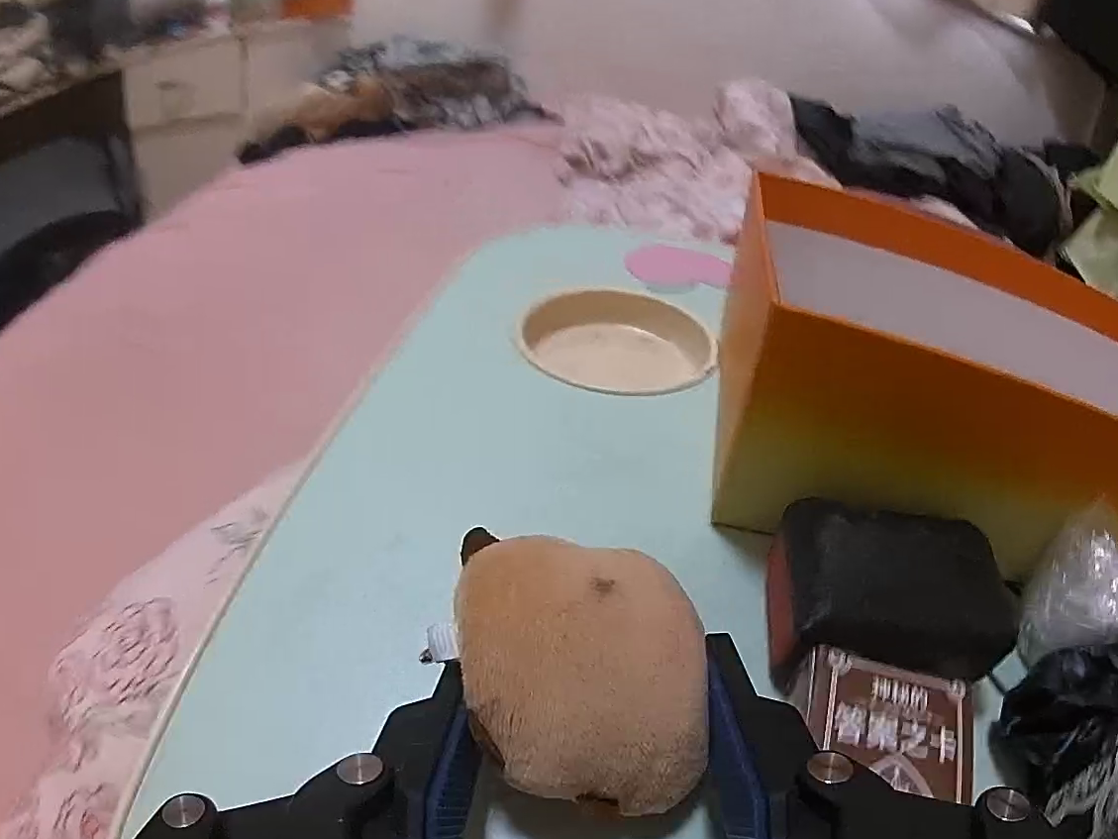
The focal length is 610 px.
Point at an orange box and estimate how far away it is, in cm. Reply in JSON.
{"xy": [903, 361], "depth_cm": 11.5}
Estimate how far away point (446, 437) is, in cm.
18.2
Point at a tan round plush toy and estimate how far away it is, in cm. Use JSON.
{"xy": [579, 643], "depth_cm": 9.7}
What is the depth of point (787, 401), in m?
0.130
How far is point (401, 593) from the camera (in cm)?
14.1
